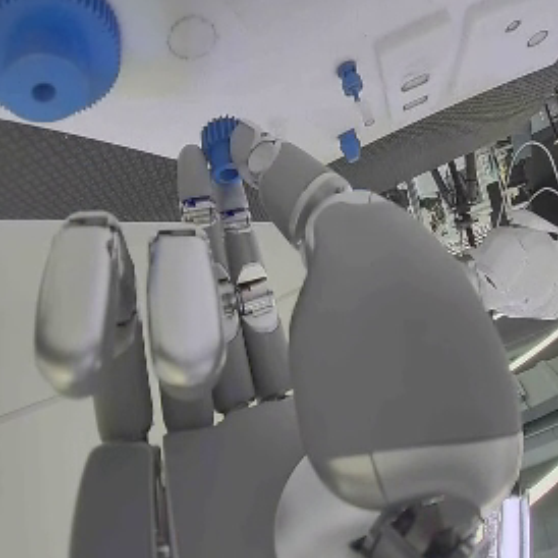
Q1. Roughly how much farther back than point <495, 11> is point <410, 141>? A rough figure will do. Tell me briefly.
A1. Roughly 244 millimetres farther from the camera.

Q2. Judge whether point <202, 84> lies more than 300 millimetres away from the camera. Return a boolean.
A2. False

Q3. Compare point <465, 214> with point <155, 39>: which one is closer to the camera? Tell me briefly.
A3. That's point <155, 39>.

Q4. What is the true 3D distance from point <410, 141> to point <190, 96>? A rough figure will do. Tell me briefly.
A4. I'd say 328 millimetres.

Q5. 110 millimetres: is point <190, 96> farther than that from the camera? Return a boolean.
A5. True

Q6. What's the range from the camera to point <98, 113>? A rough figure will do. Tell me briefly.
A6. Close to 128 millimetres.

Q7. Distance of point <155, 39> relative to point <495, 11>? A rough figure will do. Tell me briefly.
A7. 204 millimetres

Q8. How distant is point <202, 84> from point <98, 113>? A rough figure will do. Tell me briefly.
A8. Estimated: 63 millimetres.

